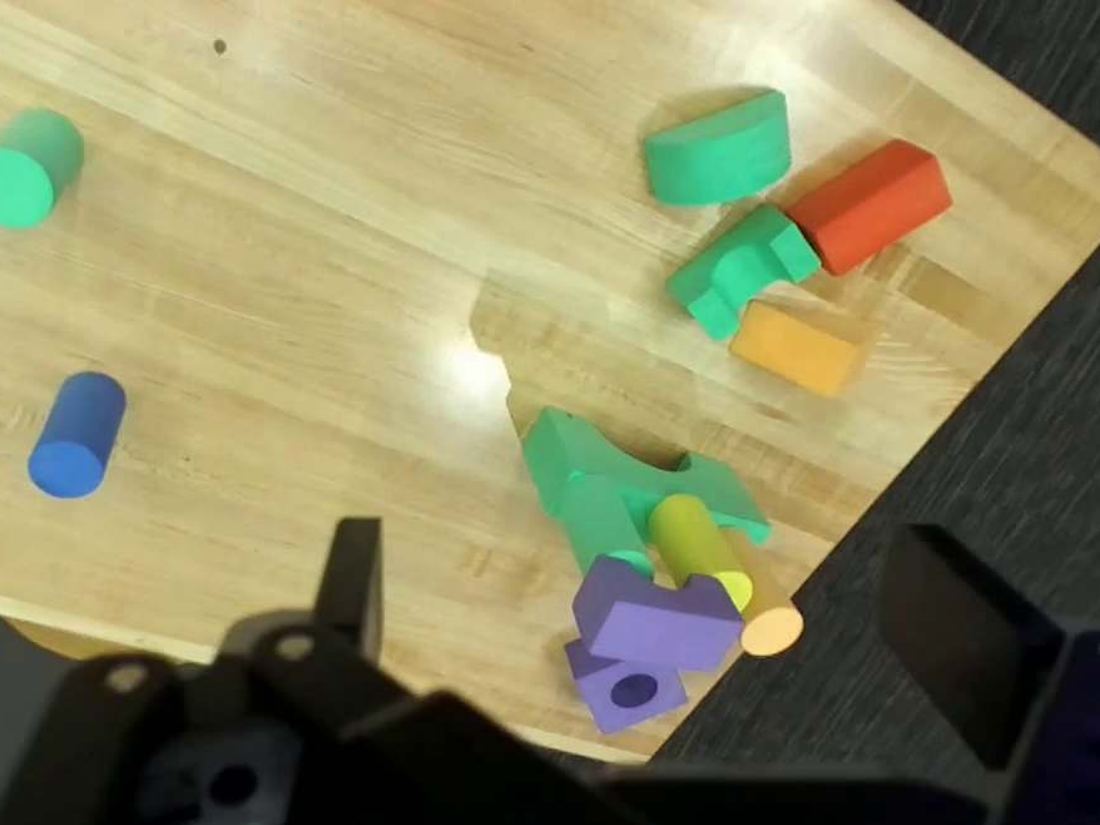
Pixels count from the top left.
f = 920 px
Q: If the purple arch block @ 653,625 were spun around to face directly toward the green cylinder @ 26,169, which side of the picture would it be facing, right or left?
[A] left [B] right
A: [A] left
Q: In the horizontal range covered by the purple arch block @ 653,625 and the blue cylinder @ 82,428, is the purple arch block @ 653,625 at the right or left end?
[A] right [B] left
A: [A] right
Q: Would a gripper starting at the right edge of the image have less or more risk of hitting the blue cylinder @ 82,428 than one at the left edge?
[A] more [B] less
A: [B] less
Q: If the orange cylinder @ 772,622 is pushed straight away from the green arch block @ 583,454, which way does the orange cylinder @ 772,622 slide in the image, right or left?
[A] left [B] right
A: [B] right
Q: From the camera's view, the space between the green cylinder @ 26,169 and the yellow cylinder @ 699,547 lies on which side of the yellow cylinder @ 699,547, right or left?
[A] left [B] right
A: [A] left
